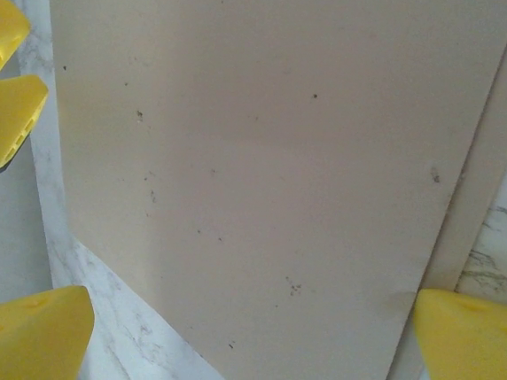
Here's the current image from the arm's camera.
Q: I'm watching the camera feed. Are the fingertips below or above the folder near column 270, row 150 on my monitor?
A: below
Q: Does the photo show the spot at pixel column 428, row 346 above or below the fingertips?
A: below
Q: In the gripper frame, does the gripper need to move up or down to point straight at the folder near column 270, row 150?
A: up
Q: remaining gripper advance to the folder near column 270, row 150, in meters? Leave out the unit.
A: 0.042
